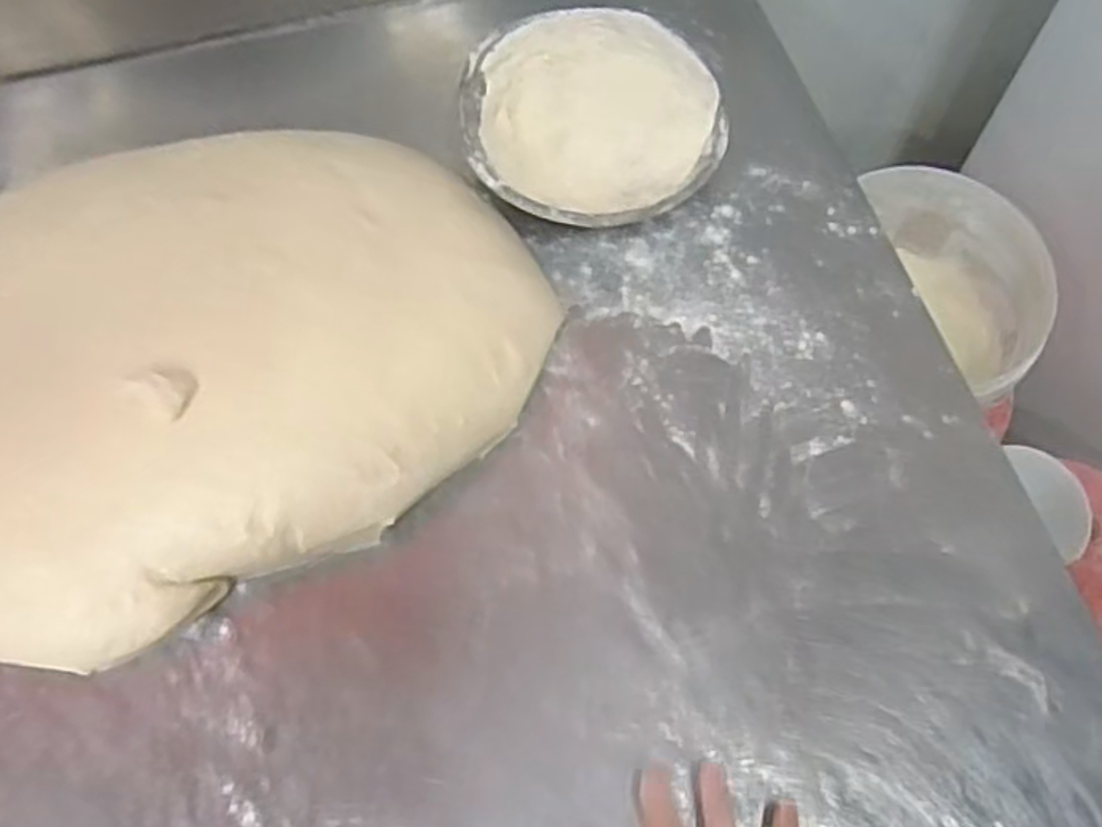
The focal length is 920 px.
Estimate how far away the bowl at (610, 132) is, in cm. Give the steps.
Edge pixels: (459, 120), (727, 122)
Physical size ≈ 18.5 cm
Size in pixels = √((727 − 459)² + (122 − 120)²) = 268 px
Depth = focal length × physical size / size in pixels = 920 × 18.5 / 268 = 63.5 cm
